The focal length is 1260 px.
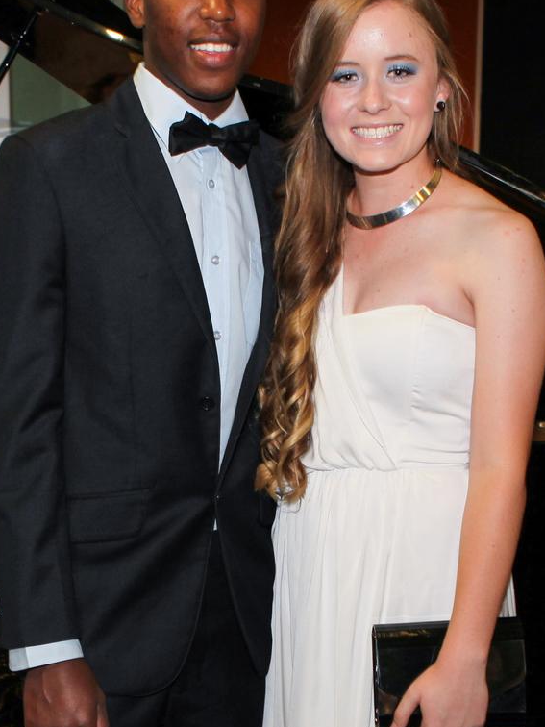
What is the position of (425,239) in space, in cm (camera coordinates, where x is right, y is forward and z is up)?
(22, 183, 18)

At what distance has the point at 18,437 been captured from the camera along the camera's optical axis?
1.67 meters

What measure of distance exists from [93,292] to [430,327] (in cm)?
47

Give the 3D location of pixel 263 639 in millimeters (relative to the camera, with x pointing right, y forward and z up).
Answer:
(-13, 1905, -416)

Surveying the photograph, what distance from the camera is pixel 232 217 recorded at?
73.3 inches

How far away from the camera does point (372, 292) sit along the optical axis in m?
1.86

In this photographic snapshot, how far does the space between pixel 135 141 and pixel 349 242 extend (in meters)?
0.38

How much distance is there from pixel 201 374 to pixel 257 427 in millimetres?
158

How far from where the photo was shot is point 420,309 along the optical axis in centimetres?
179

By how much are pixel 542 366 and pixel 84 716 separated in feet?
2.57

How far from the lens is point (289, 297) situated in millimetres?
1895

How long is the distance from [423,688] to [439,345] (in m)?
0.47

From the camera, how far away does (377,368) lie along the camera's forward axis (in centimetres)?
182

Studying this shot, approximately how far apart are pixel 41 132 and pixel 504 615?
0.98 m

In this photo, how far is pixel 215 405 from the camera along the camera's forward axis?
1763mm

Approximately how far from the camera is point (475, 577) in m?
1.72

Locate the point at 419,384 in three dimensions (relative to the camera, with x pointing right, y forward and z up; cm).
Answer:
(21, 180, -3)

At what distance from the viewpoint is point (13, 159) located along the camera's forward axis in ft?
5.59
